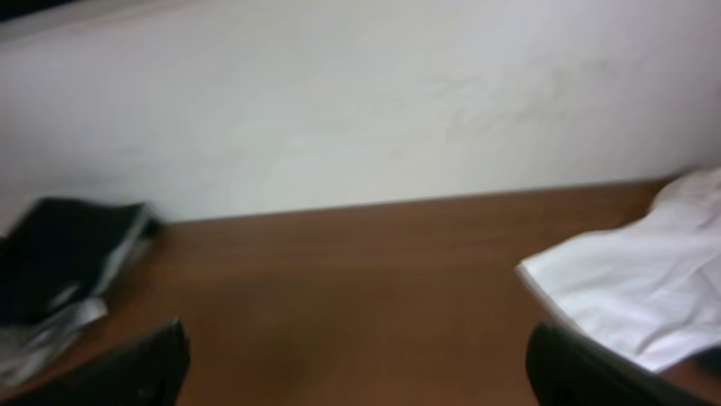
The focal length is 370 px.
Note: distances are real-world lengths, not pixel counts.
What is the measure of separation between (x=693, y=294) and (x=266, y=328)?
1.644ft

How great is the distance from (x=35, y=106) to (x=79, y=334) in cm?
38.4

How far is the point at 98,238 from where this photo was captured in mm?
649

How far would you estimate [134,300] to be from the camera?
0.597 m

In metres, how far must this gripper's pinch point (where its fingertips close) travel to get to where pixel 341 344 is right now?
0.381

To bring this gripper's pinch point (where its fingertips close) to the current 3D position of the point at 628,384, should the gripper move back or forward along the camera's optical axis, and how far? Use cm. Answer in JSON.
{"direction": "back", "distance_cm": 3.3}

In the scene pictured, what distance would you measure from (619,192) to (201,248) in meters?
0.684

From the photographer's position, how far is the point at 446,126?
1.749 ft

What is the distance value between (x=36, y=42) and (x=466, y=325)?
71.8 centimetres

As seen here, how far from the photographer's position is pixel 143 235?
27.06 inches

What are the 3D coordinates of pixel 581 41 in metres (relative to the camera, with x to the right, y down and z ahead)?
(0.270, -0.193, 0.436)

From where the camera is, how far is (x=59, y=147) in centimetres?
66.0

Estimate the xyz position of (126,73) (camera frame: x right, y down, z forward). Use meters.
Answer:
(-0.347, -0.193, 0.546)

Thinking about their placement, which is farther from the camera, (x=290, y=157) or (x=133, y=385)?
(x=290, y=157)

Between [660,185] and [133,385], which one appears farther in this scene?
[660,185]

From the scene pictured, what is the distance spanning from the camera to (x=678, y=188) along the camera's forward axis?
47.3 cm

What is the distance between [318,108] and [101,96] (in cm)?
35.3

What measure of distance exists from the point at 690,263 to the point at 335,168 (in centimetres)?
47.8

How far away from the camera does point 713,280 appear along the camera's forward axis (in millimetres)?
396

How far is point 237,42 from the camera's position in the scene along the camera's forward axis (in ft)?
1.617

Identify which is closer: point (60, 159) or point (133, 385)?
point (133, 385)

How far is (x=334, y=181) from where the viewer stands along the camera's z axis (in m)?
0.628

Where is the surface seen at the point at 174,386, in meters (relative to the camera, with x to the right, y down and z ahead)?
(-0.044, 0.045, 0.088)

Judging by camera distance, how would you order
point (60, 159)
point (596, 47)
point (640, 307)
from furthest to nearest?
point (60, 159) → point (596, 47) → point (640, 307)

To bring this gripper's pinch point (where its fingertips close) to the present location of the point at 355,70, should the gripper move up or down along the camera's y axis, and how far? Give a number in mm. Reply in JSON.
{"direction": "up", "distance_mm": 213}

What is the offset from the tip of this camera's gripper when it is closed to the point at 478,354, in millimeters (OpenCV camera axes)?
(133, 133, 305)

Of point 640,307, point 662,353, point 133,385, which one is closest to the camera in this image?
point 133,385
